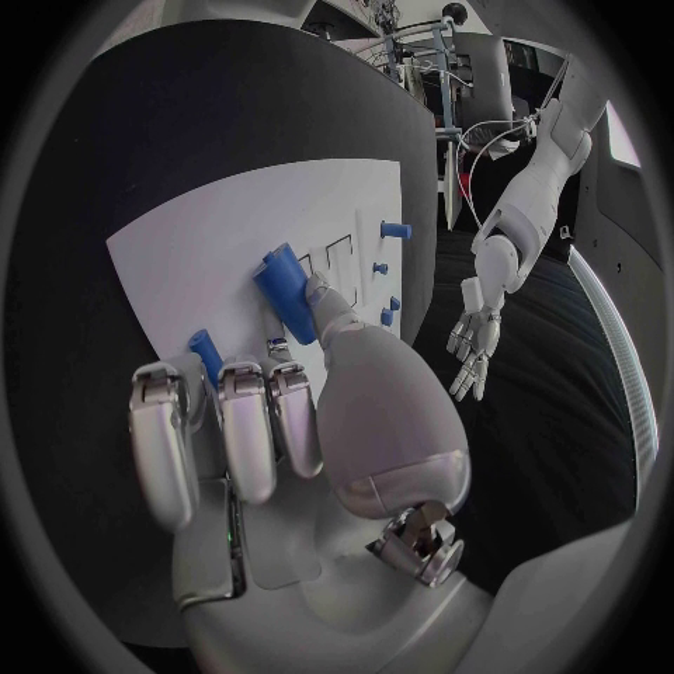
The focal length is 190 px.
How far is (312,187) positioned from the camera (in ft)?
0.52

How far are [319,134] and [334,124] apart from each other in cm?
3.1

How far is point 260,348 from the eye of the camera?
156 millimetres

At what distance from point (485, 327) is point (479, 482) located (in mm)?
597

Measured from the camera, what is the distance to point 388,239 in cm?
28.4

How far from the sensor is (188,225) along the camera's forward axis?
9.1cm

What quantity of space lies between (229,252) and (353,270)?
6.00 inches

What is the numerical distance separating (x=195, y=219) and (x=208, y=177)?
1.01 inches

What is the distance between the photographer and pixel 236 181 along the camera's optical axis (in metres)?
0.11

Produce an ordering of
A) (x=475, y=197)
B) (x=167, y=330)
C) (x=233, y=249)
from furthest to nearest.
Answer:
(x=475, y=197) → (x=233, y=249) → (x=167, y=330)

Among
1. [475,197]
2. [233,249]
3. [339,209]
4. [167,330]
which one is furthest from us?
[475,197]

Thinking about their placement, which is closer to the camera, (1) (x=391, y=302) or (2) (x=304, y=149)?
(2) (x=304, y=149)

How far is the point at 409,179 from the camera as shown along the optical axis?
12.74 inches

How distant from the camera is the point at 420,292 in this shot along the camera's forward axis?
0.55 metres

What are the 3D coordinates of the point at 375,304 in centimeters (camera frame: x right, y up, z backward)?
(7.0, 4.2, -29.6)

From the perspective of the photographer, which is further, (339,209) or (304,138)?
(339,209)

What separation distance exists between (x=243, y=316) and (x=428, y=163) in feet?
1.94

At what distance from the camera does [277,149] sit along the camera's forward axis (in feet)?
0.40

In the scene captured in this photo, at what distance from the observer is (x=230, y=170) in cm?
10.3

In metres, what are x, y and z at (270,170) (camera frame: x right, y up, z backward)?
(-0.050, 0.107, -0.124)

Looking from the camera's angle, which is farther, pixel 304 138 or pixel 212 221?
pixel 304 138

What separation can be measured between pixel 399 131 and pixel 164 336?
1.388 feet

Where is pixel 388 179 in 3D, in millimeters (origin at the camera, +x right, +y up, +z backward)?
(91, 204, -256)
